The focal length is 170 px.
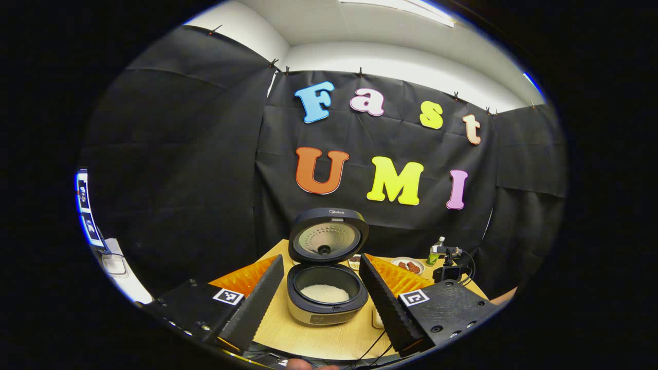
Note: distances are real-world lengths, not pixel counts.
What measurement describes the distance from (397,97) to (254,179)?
1.116 metres

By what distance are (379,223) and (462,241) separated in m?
0.624

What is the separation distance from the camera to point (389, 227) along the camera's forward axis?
3.029 feet

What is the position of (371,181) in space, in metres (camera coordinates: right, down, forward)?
(0.259, -0.045, 0.941)

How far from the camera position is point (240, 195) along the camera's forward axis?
0.866 m

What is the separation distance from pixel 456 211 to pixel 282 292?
109.0 cm

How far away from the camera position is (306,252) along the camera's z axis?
1.481ft

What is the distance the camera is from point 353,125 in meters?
0.911

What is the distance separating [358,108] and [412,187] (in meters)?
0.644

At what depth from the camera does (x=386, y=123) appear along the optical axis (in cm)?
88.9

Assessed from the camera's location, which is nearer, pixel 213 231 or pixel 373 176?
pixel 213 231

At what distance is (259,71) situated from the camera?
740 millimetres

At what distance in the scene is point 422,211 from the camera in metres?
0.899

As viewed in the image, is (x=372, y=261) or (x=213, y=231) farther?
(x=213, y=231)

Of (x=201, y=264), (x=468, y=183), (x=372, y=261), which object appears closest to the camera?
(x=372, y=261)

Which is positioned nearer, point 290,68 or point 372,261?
point 372,261

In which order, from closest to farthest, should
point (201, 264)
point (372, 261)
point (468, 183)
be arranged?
point (372, 261) → point (201, 264) → point (468, 183)

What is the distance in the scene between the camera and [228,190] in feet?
2.574

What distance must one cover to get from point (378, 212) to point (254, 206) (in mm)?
783

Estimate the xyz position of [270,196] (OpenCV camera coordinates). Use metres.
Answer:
(-0.368, 0.059, 0.998)

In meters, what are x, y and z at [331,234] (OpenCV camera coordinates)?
(0.009, 0.144, 0.435)

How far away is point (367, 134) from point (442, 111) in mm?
637

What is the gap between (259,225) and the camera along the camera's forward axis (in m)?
1.005
